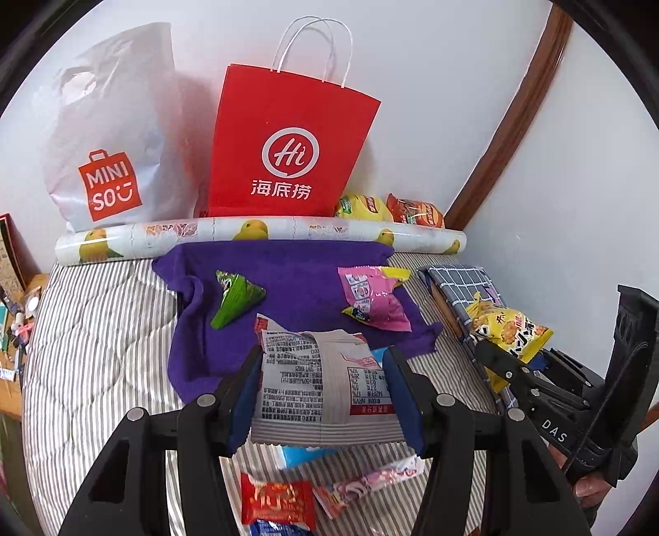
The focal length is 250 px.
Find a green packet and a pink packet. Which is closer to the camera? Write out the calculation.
Green packet: at (241, 295), depth ~ 26.7 cm
Pink packet: at (367, 287), depth ~ 33.5 cm
Comparison: 26.7 < 33.5
Answer: green packet
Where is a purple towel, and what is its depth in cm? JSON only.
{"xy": [298, 276], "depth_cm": 38.0}
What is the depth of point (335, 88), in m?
0.264
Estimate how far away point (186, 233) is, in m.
0.304
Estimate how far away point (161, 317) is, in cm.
26.6
